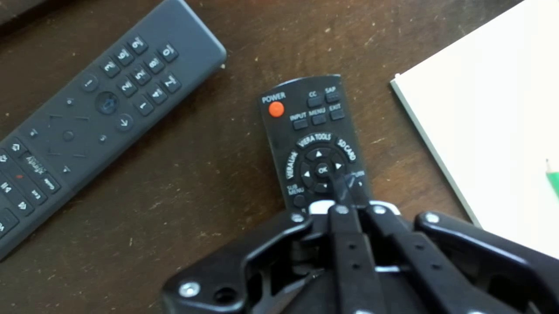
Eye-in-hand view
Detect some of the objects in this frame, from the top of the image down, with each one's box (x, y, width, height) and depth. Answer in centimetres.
- black remote control: [0, 0, 226, 259]; 16.7 cm
- black remote control: [258, 75, 114, 139]; 17.4 cm

